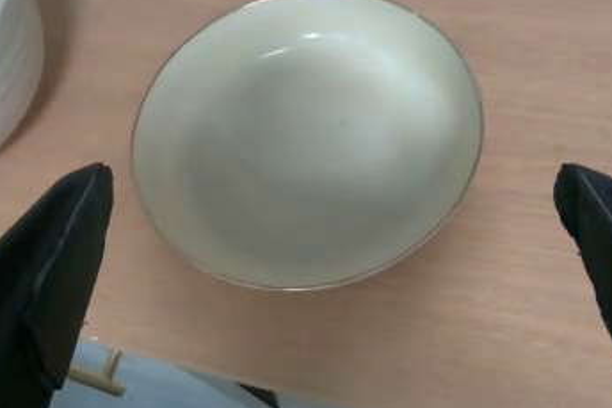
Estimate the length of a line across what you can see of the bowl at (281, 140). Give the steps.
Actual size ≈ 16.1 cm
Endpoints: (134, 140), (481, 140)
Size in pixels = 481 − 134 = 347 px
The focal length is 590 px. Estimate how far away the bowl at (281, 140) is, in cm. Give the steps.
Depth = focal length × actual size / size in pixels = 590 × 16.1 / 347 = 27.4 cm
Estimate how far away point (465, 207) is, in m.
0.256
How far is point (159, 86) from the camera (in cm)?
29.0
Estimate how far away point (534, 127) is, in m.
0.269
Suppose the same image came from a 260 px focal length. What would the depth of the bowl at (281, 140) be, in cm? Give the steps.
Depth = focal length × actual size / size in pixels = 260 × 16.1 / 347 = 12.1 cm
